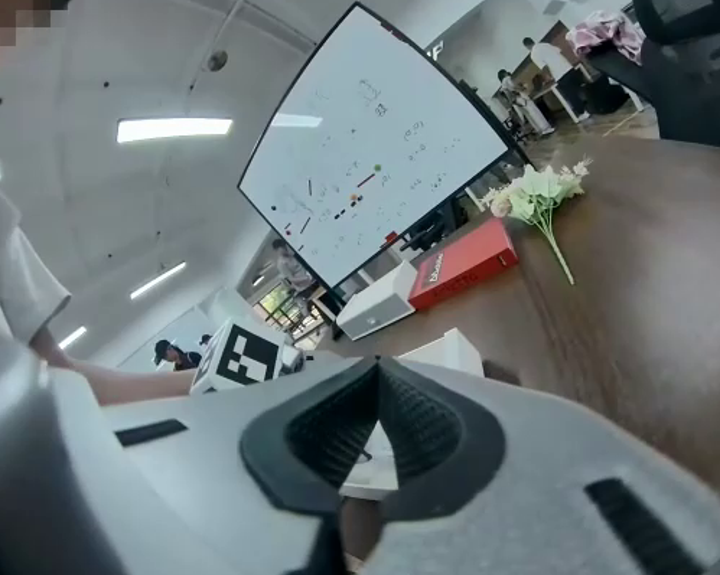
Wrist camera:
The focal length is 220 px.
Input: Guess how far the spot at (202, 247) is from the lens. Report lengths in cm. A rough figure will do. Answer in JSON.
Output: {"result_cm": 463}
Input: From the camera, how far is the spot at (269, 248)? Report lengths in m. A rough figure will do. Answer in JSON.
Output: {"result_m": 4.39}
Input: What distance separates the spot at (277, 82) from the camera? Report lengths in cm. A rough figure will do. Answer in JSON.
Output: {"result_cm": 229}
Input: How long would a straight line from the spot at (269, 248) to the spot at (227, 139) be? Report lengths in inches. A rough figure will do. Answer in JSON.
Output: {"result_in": 89}
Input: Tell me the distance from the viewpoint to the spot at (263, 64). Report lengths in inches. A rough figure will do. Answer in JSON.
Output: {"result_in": 76}
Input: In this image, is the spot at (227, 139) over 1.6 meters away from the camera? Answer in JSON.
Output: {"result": true}
